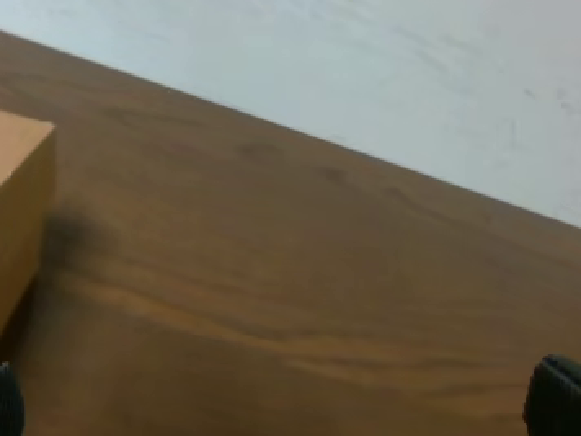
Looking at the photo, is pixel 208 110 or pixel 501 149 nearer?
pixel 208 110

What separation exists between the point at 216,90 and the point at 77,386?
16.04 inches

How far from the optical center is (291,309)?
1.194 ft

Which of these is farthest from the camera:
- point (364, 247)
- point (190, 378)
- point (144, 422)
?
point (364, 247)

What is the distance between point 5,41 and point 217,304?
0.408 m

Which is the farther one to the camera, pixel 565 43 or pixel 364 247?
pixel 565 43

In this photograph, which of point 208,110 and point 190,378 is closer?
point 190,378

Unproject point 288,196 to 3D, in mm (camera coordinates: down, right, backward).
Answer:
(-20, -3, -488)

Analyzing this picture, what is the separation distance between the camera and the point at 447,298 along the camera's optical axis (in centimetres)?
44.4

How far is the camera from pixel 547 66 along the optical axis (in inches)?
22.64

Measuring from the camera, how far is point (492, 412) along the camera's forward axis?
0.352 m

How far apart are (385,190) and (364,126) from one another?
9.0 cm

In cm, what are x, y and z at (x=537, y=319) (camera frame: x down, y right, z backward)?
(8.7, 21.4, -46.7)

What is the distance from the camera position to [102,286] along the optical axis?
320 millimetres

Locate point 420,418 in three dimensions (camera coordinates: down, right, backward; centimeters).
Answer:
(12.2, 7.8, -32.5)

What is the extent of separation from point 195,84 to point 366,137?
207mm

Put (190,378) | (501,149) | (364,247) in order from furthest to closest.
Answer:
(501,149)
(364,247)
(190,378)

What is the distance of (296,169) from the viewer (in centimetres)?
53.8

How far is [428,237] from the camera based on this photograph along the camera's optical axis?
0.517 metres

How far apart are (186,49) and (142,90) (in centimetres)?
6.6

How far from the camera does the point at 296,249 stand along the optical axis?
425mm

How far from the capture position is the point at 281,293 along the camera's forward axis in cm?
37.5

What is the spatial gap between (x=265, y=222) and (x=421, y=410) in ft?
0.617
